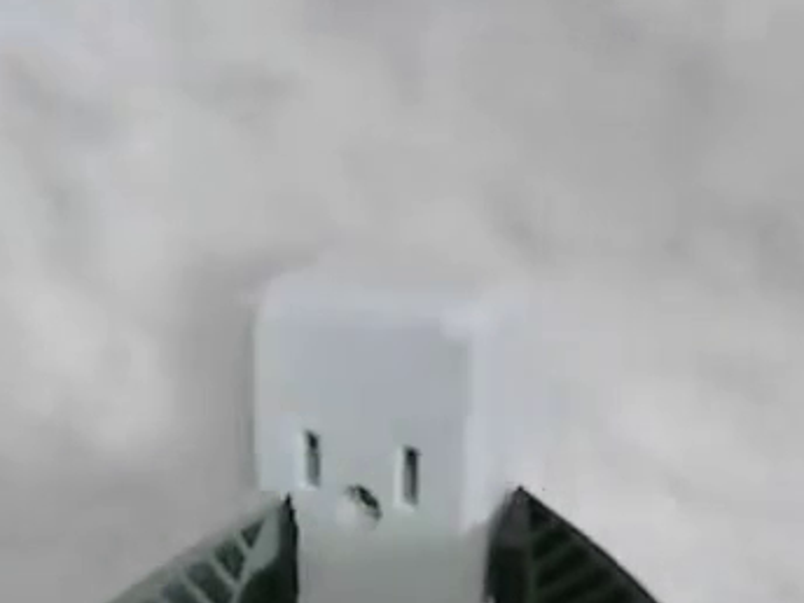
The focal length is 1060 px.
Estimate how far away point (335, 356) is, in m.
0.11
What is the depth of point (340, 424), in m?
0.12
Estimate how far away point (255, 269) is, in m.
0.12
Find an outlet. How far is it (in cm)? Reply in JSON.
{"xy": [389, 365], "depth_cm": 11.1}
